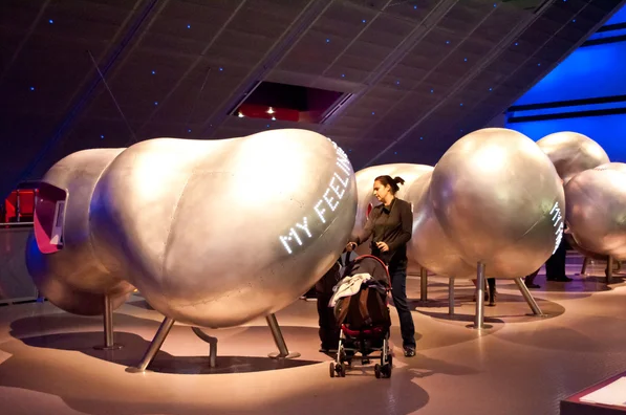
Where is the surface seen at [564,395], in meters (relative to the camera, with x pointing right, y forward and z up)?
(1.96, 5.90, -1.47)

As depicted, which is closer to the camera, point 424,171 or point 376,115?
point 424,171

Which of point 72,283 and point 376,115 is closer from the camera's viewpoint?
point 72,283

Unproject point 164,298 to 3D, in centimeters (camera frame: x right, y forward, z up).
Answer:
(-125, 634, -76)

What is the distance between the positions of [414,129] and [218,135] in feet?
23.5

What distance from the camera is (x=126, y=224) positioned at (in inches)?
257

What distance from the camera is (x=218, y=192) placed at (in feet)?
20.6

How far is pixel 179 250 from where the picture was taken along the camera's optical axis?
6208 millimetres

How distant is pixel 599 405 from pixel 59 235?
19.6 ft

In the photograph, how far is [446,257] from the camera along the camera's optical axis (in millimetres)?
9624

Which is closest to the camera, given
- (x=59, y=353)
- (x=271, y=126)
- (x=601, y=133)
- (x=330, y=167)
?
(x=330, y=167)

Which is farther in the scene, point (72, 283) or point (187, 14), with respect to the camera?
point (187, 14)

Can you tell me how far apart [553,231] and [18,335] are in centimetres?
658

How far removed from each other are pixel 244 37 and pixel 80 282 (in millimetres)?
10507

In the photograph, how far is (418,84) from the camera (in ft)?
72.6

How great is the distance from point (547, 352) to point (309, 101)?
15.8 m

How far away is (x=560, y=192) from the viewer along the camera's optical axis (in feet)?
30.5

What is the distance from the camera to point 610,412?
10.7ft

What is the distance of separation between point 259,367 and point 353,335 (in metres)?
1.01

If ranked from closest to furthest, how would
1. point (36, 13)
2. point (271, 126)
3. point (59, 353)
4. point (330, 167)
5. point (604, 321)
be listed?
point (330, 167) < point (59, 353) < point (604, 321) < point (36, 13) < point (271, 126)

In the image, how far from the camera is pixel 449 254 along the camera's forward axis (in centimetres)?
956

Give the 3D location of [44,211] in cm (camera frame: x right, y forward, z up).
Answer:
(-312, 879, -4)

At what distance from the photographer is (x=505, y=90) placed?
2504 cm
